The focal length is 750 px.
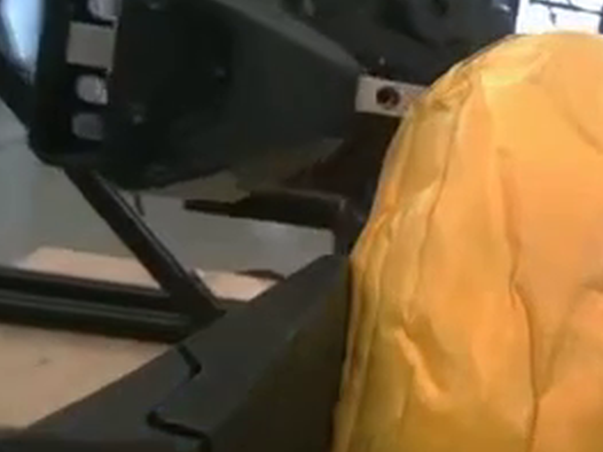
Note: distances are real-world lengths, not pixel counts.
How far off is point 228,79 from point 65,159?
0.147ft

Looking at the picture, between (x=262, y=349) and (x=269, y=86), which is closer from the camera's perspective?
(x=262, y=349)

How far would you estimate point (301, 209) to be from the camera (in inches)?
40.78

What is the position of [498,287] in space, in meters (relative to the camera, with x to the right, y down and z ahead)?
(0.024, 0.008, 0.090)

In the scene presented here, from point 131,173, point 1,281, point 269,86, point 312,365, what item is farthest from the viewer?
point 1,281

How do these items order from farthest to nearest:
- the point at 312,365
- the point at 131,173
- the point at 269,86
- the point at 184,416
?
the point at 131,173 → the point at 269,86 → the point at 312,365 → the point at 184,416

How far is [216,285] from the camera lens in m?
0.82

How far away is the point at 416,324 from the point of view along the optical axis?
92 mm

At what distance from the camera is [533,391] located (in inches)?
3.36

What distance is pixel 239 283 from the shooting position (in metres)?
0.84

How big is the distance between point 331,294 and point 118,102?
0.09 meters

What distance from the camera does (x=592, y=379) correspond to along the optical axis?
0.281 ft

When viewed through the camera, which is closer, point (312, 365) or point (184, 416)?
point (184, 416)

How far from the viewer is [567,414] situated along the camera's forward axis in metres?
0.09

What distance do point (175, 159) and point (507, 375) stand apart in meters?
0.10

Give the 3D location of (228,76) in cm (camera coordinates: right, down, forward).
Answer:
(-1.5, -3.1, 16.0)

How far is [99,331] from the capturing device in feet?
2.31

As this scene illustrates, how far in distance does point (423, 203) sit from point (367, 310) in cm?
1.6

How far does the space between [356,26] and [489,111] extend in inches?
4.23

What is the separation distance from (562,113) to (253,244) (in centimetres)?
88.8

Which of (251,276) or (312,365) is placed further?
(251,276)

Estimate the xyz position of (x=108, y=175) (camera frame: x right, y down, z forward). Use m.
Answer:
(-0.041, -0.012, 0.174)

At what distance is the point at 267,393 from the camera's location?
0.248 ft
